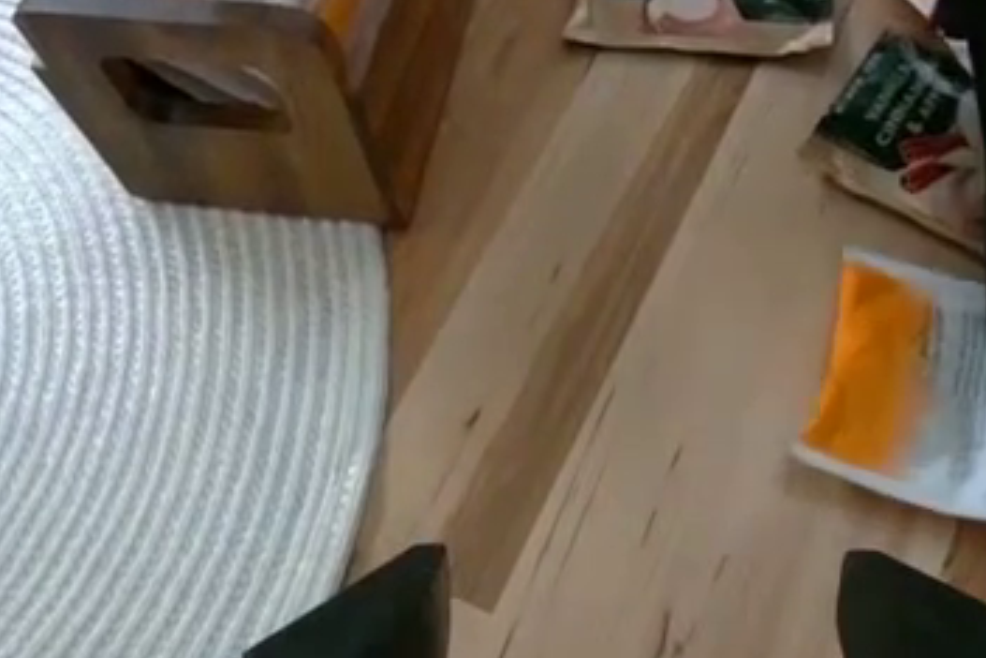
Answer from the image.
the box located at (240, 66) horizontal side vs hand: Left.
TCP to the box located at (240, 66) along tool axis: 0.118 m.
